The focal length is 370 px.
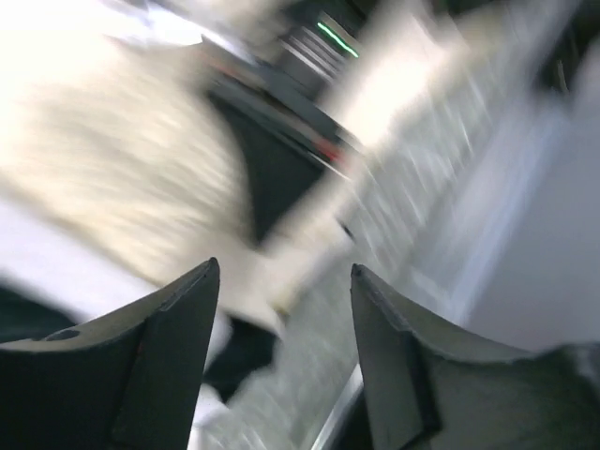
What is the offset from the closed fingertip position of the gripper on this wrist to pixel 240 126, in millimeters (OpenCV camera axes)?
(-29, -78, 68)

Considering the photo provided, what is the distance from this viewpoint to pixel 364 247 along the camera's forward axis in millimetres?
386

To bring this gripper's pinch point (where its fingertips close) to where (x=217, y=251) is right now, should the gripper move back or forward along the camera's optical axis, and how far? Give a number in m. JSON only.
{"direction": "forward", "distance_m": 0.095}

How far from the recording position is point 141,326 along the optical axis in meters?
0.08

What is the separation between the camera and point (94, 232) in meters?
0.22

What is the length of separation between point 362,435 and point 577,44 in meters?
0.54

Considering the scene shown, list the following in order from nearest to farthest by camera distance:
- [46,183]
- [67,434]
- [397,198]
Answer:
[67,434]
[46,183]
[397,198]

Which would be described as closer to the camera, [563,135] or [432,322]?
[432,322]

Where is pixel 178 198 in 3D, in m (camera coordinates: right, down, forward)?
(-0.078, -0.019, 0.237)

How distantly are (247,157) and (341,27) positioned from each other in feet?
0.30

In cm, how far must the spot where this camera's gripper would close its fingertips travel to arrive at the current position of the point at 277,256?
11.8

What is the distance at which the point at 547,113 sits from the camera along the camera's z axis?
467 mm

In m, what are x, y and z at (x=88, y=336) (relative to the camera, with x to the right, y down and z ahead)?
(-0.043, 0.022, 0.074)

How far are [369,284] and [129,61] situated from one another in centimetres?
21.4

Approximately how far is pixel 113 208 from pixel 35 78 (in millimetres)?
86

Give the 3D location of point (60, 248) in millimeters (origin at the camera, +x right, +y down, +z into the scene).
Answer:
(-139, 13, 212)

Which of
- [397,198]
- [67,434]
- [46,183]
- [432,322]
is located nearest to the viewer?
[67,434]

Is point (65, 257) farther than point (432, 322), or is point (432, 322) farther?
point (65, 257)

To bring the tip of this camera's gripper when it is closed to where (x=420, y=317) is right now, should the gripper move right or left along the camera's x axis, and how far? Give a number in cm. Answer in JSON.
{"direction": "right", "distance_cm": 3.6}

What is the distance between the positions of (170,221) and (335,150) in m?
0.11

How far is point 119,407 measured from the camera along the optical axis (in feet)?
0.23

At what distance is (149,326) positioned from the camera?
0.275 ft

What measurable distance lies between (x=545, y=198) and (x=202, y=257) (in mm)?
446

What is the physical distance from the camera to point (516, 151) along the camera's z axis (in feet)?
1.48

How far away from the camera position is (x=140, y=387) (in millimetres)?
79

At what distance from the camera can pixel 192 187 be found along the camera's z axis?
0.793 feet

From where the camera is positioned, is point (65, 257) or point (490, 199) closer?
point (65, 257)
